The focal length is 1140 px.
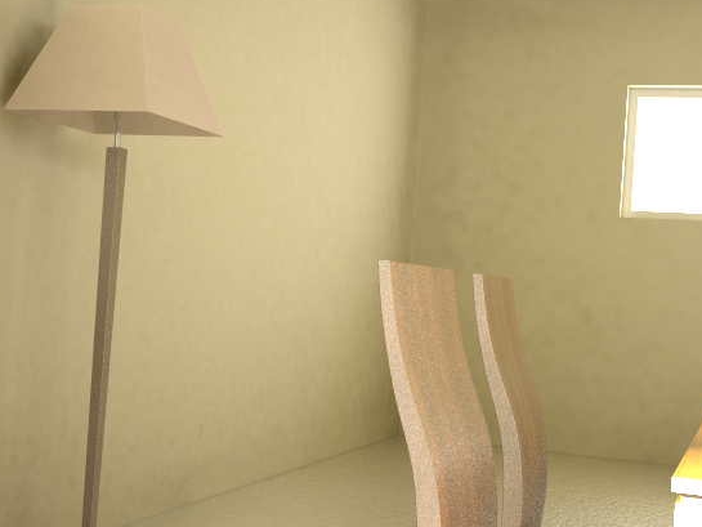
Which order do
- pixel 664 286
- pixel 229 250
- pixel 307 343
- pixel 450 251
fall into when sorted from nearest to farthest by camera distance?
pixel 229 250 < pixel 307 343 < pixel 664 286 < pixel 450 251

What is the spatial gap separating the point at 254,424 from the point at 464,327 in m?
2.43

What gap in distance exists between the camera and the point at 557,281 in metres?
7.35

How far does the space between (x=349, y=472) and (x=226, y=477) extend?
1.01 m

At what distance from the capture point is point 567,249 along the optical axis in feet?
24.1

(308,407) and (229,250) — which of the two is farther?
(308,407)

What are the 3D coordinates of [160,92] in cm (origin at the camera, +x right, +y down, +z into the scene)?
(-57, -51, 340)

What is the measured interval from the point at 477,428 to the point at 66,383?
95.6 inches

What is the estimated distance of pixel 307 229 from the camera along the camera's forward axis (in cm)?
595

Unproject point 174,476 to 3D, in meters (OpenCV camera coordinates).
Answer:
(-0.73, 0.88, 4.75)

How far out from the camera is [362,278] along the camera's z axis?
6804 millimetres

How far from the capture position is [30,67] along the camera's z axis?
3.68 metres

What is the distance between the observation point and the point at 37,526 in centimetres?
386

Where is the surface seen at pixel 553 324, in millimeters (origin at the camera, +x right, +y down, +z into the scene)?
(1304, 391, 7348)

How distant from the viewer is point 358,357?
6.82m

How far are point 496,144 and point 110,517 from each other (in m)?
4.11

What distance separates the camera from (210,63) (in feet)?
15.9

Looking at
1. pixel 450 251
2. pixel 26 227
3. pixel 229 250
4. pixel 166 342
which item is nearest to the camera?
pixel 26 227

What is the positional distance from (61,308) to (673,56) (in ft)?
15.3

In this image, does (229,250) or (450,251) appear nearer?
(229,250)

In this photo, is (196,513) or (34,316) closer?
(34,316)

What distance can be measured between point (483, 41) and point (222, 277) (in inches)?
130

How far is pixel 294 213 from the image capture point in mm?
5772
